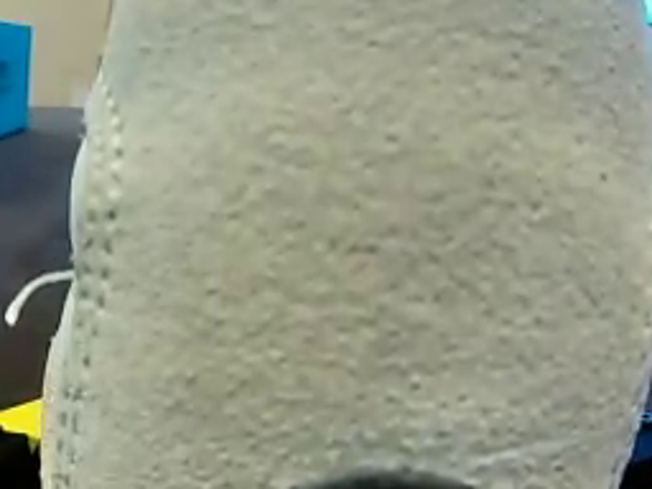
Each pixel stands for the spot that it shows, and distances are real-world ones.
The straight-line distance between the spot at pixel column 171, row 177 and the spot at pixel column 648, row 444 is 8.1 cm.
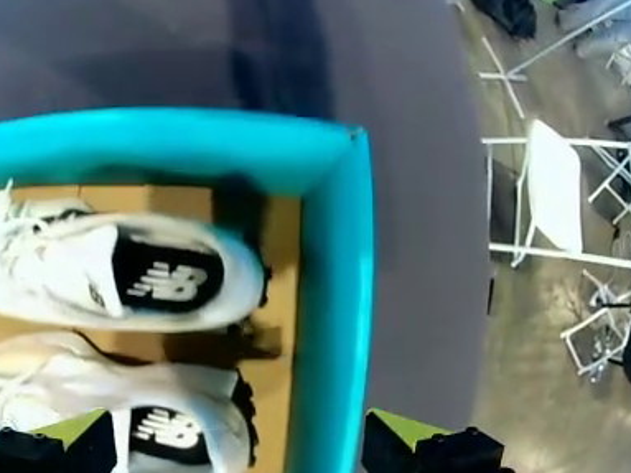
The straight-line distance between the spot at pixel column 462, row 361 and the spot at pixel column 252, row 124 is 34.6 cm.
